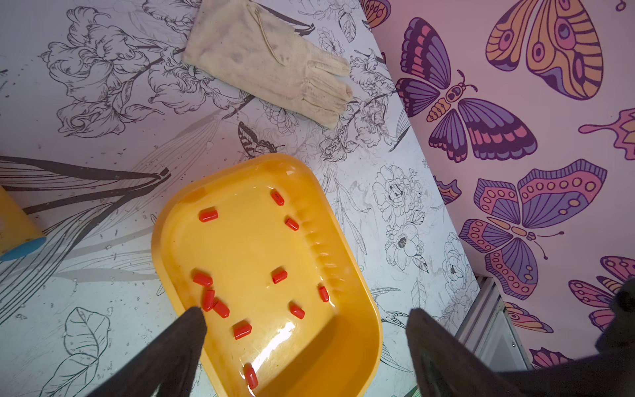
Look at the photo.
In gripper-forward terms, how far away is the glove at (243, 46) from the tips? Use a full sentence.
Moving straight along its axis, the tool tip reaches the level of the glove at (243, 46) after 29.8 centimeters.
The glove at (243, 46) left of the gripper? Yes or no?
yes
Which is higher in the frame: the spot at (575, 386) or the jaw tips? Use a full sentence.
In the frame, the jaw tips appear higher than the spot at (575, 386).
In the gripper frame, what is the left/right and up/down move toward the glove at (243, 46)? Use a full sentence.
To center the glove at (243, 46) on the tool axis, the gripper moves 8.7 centimeters left and 12.1 centimeters up.
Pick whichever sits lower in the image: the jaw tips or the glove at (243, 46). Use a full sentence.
In the image, the jaw tips appear lower than the glove at (243, 46).
